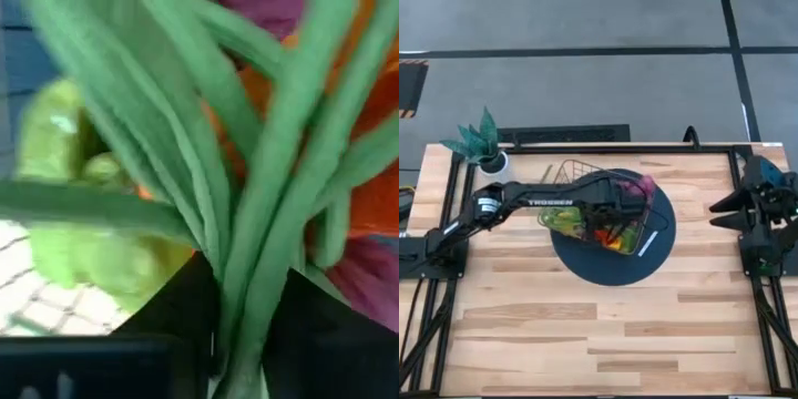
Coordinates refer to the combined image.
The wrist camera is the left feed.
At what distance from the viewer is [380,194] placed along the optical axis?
0.110m

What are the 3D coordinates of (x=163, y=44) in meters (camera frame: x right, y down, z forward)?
(-0.010, -0.041, 0.096)

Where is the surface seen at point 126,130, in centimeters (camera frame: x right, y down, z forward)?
(-2.2, -2.1, 10.8)

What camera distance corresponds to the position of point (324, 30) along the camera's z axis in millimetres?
79

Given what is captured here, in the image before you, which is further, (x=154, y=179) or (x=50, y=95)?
(x=50, y=95)

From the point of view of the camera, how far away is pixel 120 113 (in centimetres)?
10.5

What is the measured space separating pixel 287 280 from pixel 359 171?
34 mm

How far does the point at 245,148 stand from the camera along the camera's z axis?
9.3 cm

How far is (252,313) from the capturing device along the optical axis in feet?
0.266

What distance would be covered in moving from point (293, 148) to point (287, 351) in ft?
0.143

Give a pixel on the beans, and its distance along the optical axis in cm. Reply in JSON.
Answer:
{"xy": [258, 222], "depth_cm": 8.2}

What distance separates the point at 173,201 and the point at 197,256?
0.017 metres

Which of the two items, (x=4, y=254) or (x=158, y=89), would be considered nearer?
(x=158, y=89)

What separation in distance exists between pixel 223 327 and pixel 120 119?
66 mm

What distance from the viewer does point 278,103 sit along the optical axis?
0.083m

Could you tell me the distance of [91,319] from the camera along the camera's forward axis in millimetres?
275

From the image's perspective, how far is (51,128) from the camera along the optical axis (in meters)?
0.171

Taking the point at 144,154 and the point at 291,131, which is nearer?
the point at 291,131
